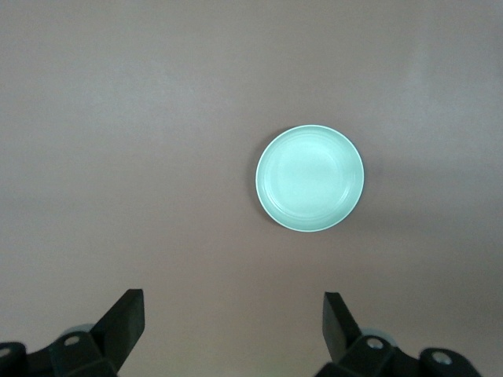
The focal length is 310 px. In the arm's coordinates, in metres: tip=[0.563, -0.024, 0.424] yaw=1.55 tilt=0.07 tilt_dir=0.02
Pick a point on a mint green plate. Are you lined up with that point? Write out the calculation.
Mint green plate: pixel (310, 169)
Going straight down, the gripper lands at: (248, 188)
Gap right in the image ~ 0.118 m
Gap up in the image ~ 0.035 m
Image right, in the arm's axes = (cos(yaw), sin(yaw)) = (cos(1.55), sin(1.55)) = (0.021, 1.000)
Image up, in the arm's axes = (-sin(yaw), cos(yaw)) = (-1.000, 0.021)
Move = gap right * image right + gap up * image up = 0.118 * (0.021, 1.000) + 0.035 * (-1.000, 0.021) = (-0.033, 0.119) m
Goal = tip + move = (0.563, -0.024) + (-0.033, 0.119) = (0.530, 0.095) m
Length of the move = sqrt((-0.033)**2 + 0.119**2) = 0.123 m
Lined up (within 0.02 m)? 0.123 >= 0.02, so no
